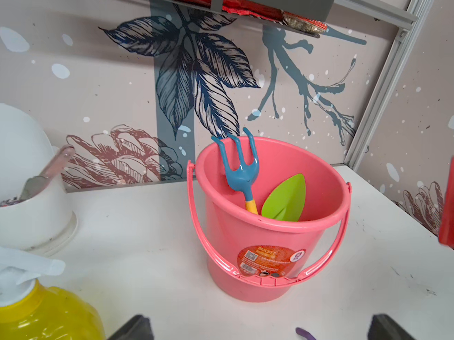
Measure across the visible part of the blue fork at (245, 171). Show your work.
Actual span ~ 5.4 cm
Edges: (226, 178), (258, 167)
Apparent span = sqrt((258 - 226)**2 + (178 - 167)**2) = 34 px
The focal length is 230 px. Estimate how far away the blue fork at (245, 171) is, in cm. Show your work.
Distance from the camera = focal length * actual span / apparent span = 230 * 5.4 / 34 = 36.5 cm
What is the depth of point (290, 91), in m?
0.654
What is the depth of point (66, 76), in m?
0.415
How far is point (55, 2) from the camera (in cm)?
36.4
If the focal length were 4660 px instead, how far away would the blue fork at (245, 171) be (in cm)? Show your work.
Distance from the camera = focal length * actual span / apparent span = 4660 * 5.4 / 34 = 740.1 cm
